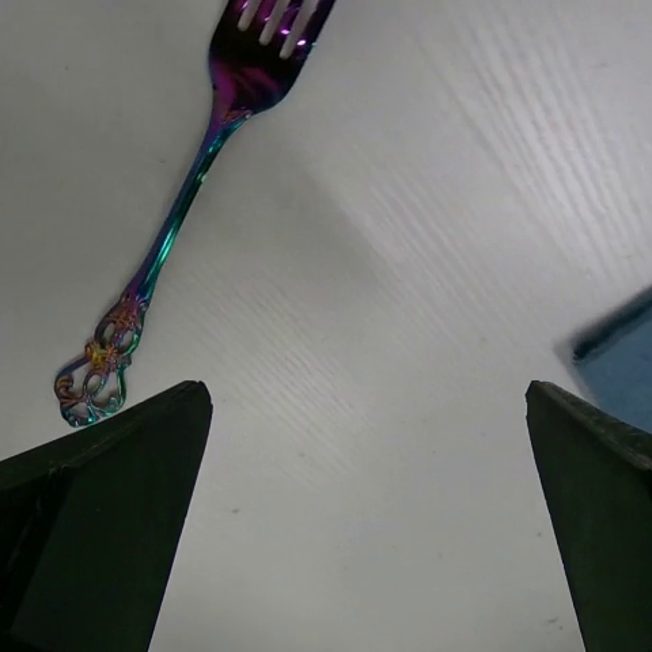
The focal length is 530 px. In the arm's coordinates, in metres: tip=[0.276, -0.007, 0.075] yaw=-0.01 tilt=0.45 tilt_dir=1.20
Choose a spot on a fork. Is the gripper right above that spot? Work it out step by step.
Fork: pixel (264, 40)
Going straight down, the gripper lands at: (343, 300)
Offset right in the picture ≈ -0.021 m
Offset up in the picture ≈ 0.090 m
Picture right, in the arm's axes = (cos(yaw), sin(yaw)) = (cos(-0.01), sin(-0.01)) = (1.000, -0.010)
Picture up, in the arm's axes = (-sin(yaw), cos(yaw)) = (0.010, 1.000)
Move = offset right · picture right + offset up · picture up = -0.021 · (1.000, -0.010) + 0.090 · (0.010, 1.000) = (-0.020, 0.090) m
New position = tip + move = (0.276, -0.007) + (-0.020, 0.090) = (0.256, 0.083) m
Distance to move = √((-0.020)² + 0.090²) = 0.092 m
Lined up (within 0.02 m)? 0.092 ≥ 0.02, so no
